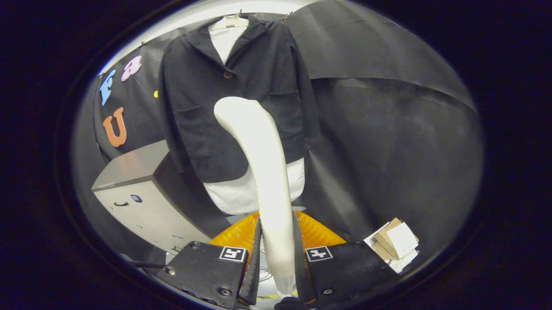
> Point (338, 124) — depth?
~47.5 cm
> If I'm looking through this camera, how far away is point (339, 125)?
~47.4 cm
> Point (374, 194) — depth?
~41.5 cm
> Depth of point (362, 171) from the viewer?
~45.1 cm
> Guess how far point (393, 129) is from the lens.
~29.4 cm
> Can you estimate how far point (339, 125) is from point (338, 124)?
~0.7 cm
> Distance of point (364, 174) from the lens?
~44.5 cm
